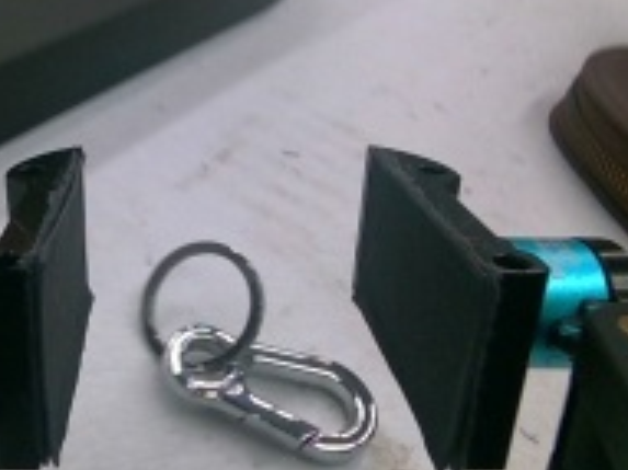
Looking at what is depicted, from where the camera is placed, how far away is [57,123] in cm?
20.6

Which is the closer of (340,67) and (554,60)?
(340,67)

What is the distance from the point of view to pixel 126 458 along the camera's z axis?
0.14 metres

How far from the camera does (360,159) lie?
0.782 ft

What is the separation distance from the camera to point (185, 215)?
0.645 feet

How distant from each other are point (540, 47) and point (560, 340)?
0.27 meters

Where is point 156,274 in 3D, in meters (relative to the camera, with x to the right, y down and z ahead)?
(-0.040, 0.010, 0.178)

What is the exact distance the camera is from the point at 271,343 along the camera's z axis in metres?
0.18

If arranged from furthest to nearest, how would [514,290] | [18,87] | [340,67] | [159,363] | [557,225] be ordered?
[340,67]
[557,225]
[18,87]
[159,363]
[514,290]

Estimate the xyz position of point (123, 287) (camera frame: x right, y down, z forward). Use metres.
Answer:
(-0.047, 0.013, 0.173)

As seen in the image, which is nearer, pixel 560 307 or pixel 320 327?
pixel 560 307

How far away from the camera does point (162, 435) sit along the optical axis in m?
0.15

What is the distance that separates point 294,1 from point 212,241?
0.15 m

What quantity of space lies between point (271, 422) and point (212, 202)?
7.1 centimetres

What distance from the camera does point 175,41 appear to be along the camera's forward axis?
242mm

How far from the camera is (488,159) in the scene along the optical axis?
0.26 m

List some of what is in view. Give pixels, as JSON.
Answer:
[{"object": "key ring", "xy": [251, 376]}]

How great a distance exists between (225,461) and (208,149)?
0.10 m
